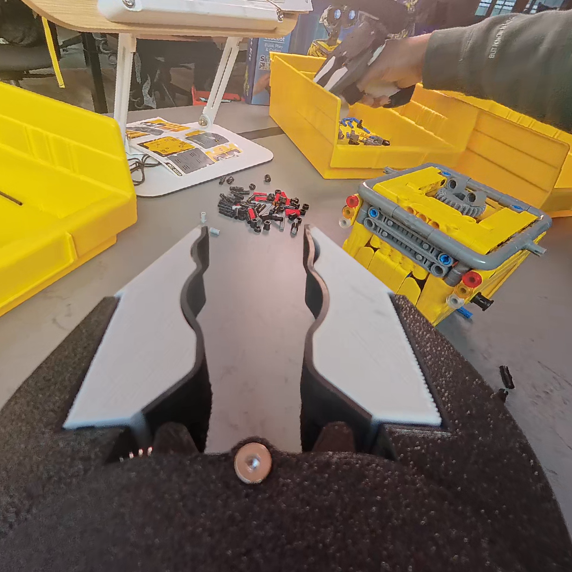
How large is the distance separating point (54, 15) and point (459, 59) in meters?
0.43

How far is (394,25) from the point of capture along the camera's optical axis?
403mm

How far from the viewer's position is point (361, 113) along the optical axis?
627 mm

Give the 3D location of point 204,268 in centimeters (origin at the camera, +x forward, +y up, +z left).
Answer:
(12.9, 0.8, 3.4)

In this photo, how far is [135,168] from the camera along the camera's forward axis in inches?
13.26

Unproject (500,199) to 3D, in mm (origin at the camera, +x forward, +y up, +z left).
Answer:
(215, 59, -139)

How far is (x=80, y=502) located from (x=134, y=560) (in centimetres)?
1.2

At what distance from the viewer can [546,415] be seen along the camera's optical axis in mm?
230

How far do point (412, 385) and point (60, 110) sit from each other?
0.943ft

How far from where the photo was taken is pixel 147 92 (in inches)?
81.84

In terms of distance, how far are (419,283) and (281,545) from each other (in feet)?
0.57

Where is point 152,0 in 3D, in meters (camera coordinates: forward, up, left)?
(0.231, 0.232, 0.108)

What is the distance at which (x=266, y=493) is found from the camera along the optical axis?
51 mm

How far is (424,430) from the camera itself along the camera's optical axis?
6.6 centimetres

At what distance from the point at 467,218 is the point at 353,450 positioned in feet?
0.54

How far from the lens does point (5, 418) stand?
0.198 feet

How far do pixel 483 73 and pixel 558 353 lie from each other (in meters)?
0.32

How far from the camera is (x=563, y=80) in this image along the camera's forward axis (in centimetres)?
33.2
